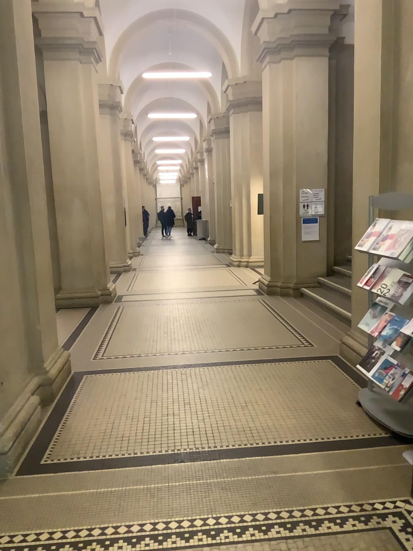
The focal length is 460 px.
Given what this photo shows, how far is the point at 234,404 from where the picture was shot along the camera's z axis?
359cm

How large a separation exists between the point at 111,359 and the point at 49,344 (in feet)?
2.94

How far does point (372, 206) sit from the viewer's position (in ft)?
13.0

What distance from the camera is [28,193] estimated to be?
3.65m

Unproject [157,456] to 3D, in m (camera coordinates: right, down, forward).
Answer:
(-0.30, 1.17, 2.86)

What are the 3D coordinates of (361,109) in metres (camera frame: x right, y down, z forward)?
(1.43, -1.47, 4.19)

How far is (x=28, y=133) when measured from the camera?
364cm

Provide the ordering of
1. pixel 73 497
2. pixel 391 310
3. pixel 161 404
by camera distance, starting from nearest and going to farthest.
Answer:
pixel 73 497 < pixel 391 310 < pixel 161 404

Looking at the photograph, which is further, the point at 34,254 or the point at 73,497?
the point at 34,254

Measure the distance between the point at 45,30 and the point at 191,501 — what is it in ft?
13.3

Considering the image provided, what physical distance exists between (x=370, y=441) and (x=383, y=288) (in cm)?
102

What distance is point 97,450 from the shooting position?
2953 millimetres

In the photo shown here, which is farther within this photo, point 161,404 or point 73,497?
point 161,404

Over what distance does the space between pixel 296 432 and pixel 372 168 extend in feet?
7.84

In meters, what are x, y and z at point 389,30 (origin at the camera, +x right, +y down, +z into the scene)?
(1.49, -1.94, 3.70)

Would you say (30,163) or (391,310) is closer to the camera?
(391,310)

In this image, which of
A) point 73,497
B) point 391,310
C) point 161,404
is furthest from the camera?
point 161,404

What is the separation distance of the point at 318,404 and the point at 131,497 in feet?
5.48

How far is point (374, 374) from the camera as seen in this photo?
330cm

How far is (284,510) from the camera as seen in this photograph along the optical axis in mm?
2320

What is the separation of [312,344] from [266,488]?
259cm

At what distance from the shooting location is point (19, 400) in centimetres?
302

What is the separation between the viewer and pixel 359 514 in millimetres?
2279
